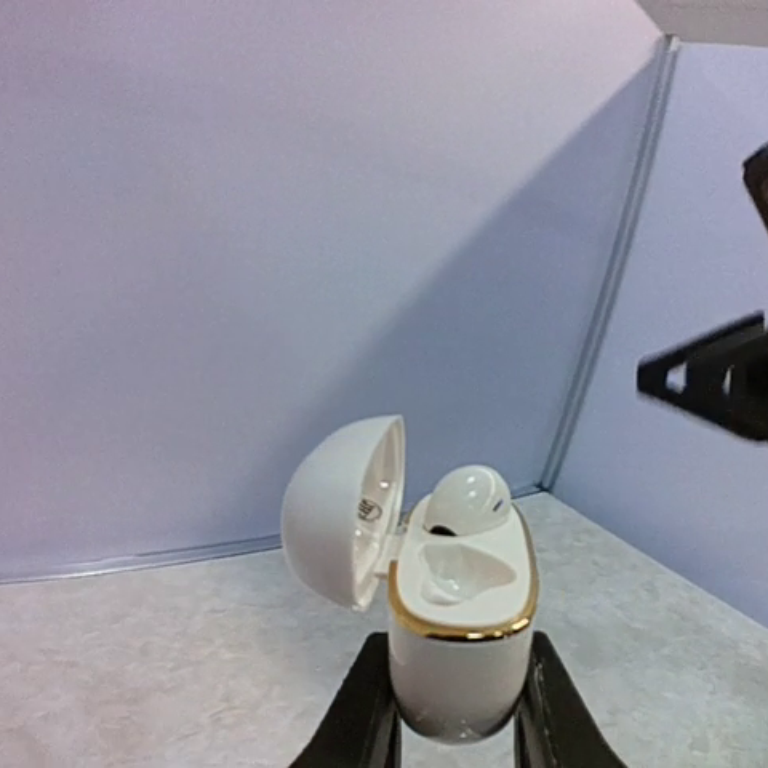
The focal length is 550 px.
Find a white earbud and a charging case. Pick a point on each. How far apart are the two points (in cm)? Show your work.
White earbud: at (471, 503), depth ≈ 8.4 cm
Charging case: at (461, 591), depth ≈ 7.2 cm
Offset across the image ≈ 1.0 cm
Depth offset = 8.4 - 7.2 = 1.2 cm
Distance = √(offset across the image² + depth offset²) = √(1.0² + 1.2²) = 1.6 cm
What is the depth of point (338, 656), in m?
0.500
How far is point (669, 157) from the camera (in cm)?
91.2
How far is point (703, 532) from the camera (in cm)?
86.1
